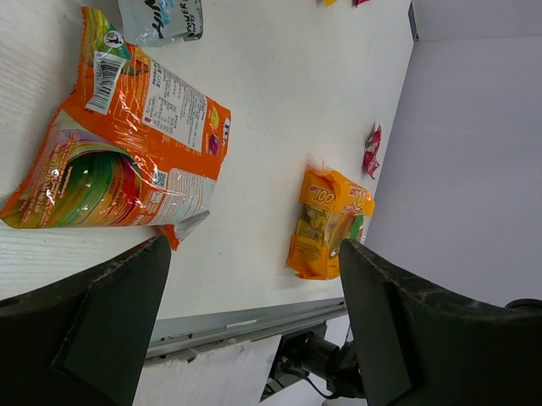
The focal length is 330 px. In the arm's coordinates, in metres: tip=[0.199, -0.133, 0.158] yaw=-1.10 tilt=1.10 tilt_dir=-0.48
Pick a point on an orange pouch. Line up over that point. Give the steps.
Orange pouch: pixel (134, 147)
Spot straight below the gripper: (103, 201)
Offset right in the image ≈ 0.019 m
Offset up in the image ≈ 0.032 m
Image right, in the arm's axes = (cos(yaw), sin(yaw)) = (cos(-1.10), sin(-1.10)) = (0.454, -0.891)
Image up, in the arm's axes = (-sin(yaw), cos(yaw)) = (0.891, 0.454)
Move = offset right * image right + offset up * image up = 0.019 * (0.454, -0.891) + 0.032 * (0.891, 0.454) = (0.037, -0.002) m
Target = tip + move = (0.199, -0.133) + (0.037, -0.002) = (0.236, -0.135) m
Distance to move = sqrt(0.037^2 + (-0.002)^2) = 0.037 m
Lined up already (within 0.02 m)? 0.037 >= 0.02, so no
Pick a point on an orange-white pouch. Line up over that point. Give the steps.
Orange-white pouch: pixel (335, 203)
Spot straight below the gripper: (103, 201)
Offset right in the image ≈ 0.307 m
Offset up in the image ≈ -0.083 m
Image right, in the arm's axes = (cos(yaw), sin(yaw)) = (cos(-1.10), sin(-1.10)) = (0.454, -0.891)
Image up, in the arm's axes = (-sin(yaw), cos(yaw)) = (0.891, 0.454)
Move = offset right * image right + offset up * image up = 0.307 * (0.454, -0.891) + (-0.083) * (0.891, 0.454) = (0.065, -0.311) m
Target = tip + move = (0.199, -0.133) + (0.065, -0.311) = (0.264, -0.444) m
Distance to move = sqrt(0.065^2 + (-0.311)^2) = 0.318 m
Lined up already (within 0.02 m)? 0.318 >= 0.02, so no
